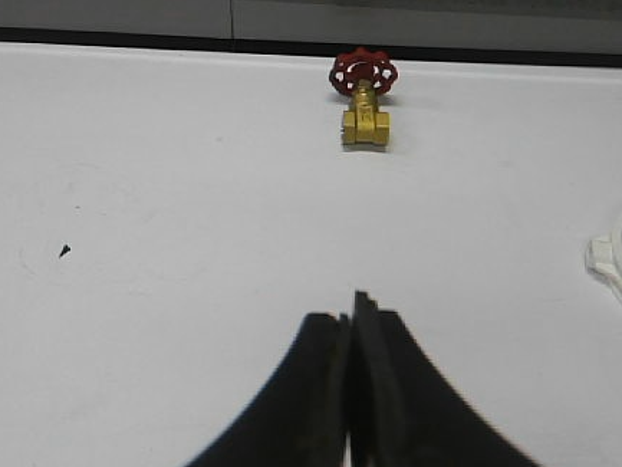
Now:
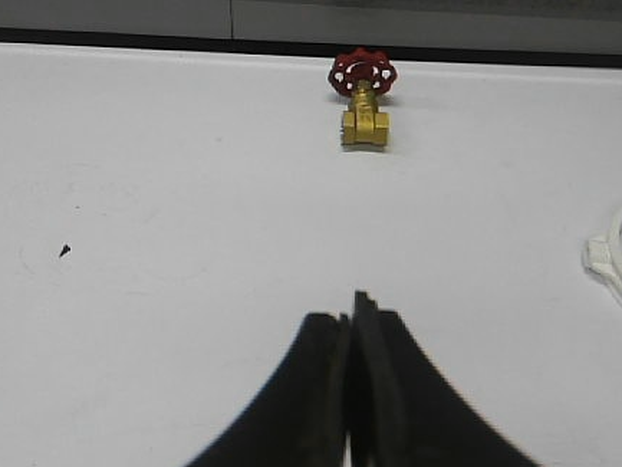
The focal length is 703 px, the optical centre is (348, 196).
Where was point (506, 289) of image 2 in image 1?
[507, 289]
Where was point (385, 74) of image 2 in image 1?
[386, 73]
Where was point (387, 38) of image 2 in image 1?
[388, 37]
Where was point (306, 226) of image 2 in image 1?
[307, 226]
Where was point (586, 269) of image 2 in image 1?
[589, 269]
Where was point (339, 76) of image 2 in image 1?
[340, 76]
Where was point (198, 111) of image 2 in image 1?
[199, 111]
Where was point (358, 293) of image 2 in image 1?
[358, 293]
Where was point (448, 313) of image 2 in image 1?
[450, 314]
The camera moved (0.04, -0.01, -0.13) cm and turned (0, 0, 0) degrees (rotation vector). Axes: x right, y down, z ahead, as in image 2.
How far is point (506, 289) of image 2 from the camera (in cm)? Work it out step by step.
Match in image 1: (507, 289)
Lens distortion: small
Without the rotation = (507, 289) rotated by (0, 0, 0) degrees = (507, 289)
Disparity in x = 507 - 506 = 1 px, too small to triangulate
Depth ~ 42.8 cm
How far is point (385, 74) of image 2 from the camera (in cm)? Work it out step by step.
Match in image 1: (386, 73)
Lens distortion: small
Without the rotation = (386, 73) rotated by (0, 0, 0) degrees = (386, 73)
Disparity in x = 386 - 385 = 1 px, too small to triangulate
Depth ~ 54.5 cm
